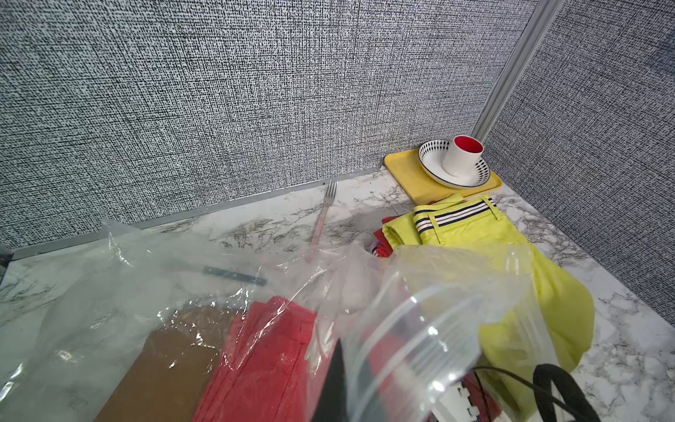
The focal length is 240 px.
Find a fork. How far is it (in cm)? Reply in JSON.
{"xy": [329, 198], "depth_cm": 57.0}
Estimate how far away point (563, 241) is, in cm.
57.0
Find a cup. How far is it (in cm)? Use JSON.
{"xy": [465, 150], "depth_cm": 66.2}
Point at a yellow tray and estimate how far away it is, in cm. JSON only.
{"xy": [425, 191], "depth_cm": 61.8}
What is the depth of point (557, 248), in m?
0.552
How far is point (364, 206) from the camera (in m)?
0.570
